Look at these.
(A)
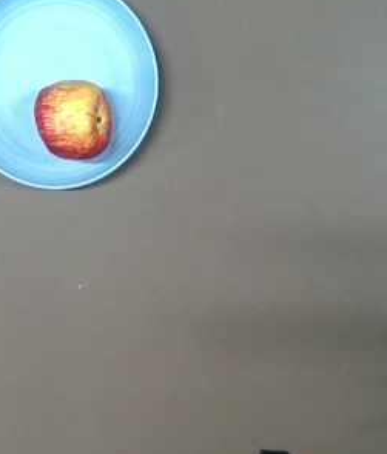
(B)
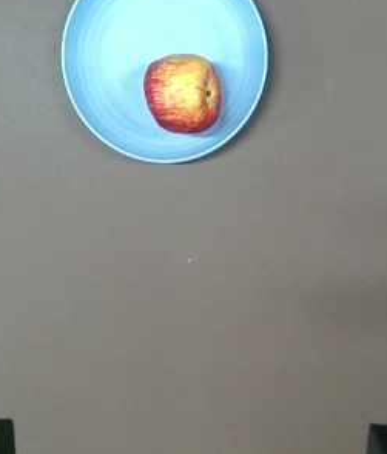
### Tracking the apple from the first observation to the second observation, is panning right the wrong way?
no

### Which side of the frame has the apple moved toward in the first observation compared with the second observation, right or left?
left

